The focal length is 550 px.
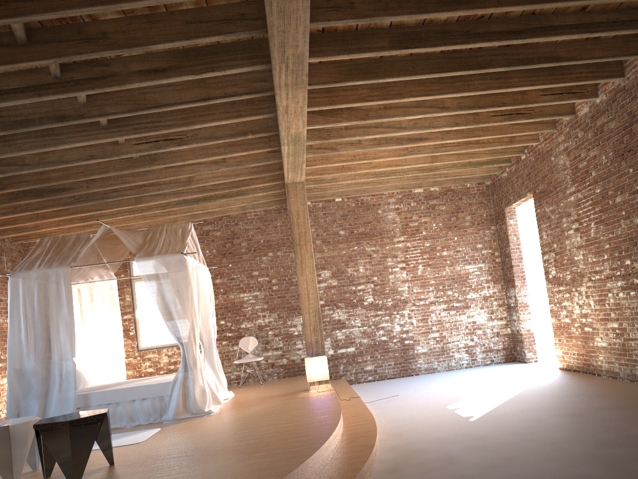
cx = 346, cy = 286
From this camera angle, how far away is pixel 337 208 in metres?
11.0

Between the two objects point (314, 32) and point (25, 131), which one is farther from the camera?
point (25, 131)

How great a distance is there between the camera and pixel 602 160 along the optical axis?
7197mm

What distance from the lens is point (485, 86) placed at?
639cm

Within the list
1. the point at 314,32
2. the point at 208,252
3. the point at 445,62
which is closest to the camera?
the point at 314,32

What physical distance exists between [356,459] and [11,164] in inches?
209

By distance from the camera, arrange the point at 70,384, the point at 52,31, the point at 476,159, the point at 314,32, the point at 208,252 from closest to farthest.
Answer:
the point at 52,31 < the point at 314,32 < the point at 70,384 < the point at 476,159 < the point at 208,252

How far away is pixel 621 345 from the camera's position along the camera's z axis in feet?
23.9

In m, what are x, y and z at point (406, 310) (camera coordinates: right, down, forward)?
(1.20, 0.46, 10.93)

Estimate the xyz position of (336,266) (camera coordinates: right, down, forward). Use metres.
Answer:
(-0.19, -0.42, 10.88)

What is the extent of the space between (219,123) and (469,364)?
7052 mm

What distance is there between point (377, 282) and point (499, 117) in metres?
4.29

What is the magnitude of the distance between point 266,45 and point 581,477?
440 centimetres

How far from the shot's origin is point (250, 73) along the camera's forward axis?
5573 mm

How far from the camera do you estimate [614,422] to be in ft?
17.0

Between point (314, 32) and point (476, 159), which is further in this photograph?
point (476, 159)

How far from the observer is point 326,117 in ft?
22.3

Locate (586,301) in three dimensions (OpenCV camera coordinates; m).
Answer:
(3.51, 0.21, 8.03)

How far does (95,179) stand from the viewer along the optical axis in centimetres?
767

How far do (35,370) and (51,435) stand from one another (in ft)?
10.0

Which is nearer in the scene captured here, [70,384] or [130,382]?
[70,384]

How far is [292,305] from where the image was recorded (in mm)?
10755

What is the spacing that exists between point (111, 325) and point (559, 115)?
7.45 meters
